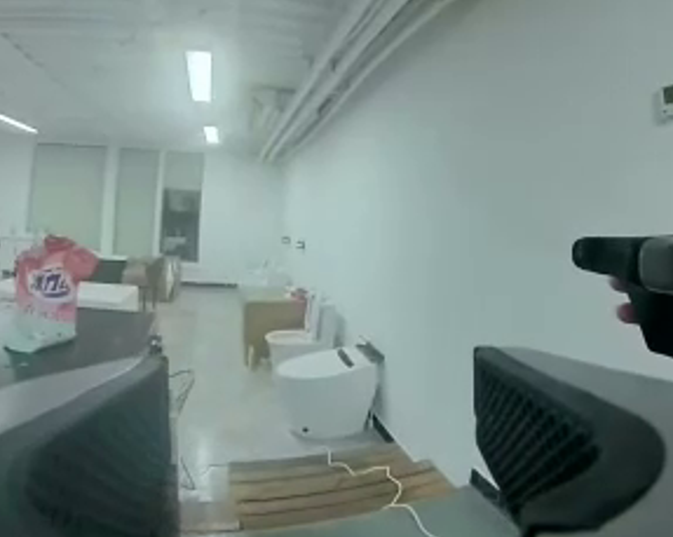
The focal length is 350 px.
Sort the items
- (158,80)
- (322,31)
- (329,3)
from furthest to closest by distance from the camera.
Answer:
(158,80), (322,31), (329,3)

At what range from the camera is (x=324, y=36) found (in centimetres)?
229.8

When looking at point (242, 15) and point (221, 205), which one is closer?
point (242, 15)

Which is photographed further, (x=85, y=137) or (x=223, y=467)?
(x=85, y=137)

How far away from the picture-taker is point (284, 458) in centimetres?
193.3

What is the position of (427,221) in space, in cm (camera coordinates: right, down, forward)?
(48.5, -23.9, 183.6)

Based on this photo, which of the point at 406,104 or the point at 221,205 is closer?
the point at 406,104

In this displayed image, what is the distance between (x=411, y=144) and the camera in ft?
6.433

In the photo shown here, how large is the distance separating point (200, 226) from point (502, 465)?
211.23 inches

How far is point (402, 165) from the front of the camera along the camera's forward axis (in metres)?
2.070

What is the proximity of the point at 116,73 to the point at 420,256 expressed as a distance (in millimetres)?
3447

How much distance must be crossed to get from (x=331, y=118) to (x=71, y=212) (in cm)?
414.9

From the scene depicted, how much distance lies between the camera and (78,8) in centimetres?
169.9

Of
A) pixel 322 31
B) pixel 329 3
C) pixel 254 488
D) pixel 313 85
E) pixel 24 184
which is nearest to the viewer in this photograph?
pixel 254 488

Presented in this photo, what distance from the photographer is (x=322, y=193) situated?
3684mm

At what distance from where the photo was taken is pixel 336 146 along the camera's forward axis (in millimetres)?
3261

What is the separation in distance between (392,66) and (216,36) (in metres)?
1.341

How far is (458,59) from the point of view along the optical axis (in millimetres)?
1466

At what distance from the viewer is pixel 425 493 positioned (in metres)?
1.548

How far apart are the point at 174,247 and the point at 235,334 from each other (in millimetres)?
1790

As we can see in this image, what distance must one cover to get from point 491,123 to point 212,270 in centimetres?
462.0

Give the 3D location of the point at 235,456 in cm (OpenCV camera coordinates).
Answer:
(-57.6, 112.5, 201.5)

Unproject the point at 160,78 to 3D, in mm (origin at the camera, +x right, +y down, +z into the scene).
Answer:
(-1849, -1907, 3061)
